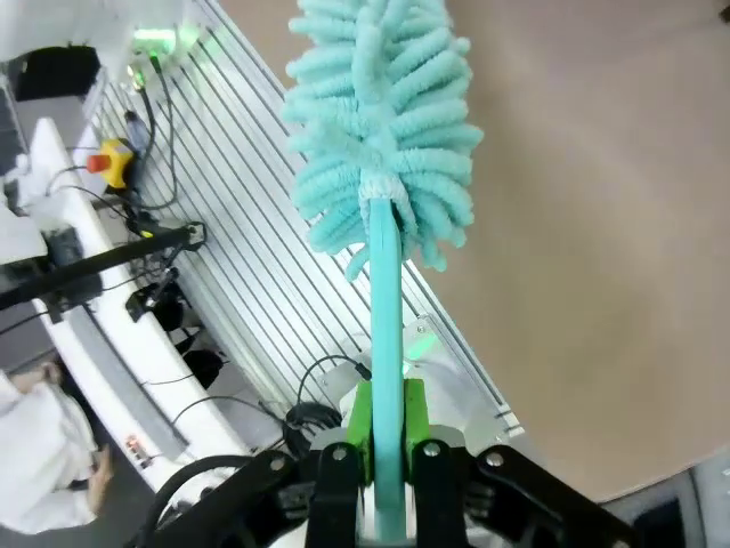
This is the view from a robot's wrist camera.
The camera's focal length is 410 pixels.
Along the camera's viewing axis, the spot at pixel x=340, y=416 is 0.686 m out.
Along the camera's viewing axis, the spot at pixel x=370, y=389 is 0.134 m out.
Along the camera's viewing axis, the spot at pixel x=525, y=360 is 0.385 m out.
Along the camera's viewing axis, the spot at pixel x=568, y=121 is 0.299 m out.
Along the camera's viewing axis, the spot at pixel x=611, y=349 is 0.343 m out.
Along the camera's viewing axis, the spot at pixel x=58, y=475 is 1.067 m out.
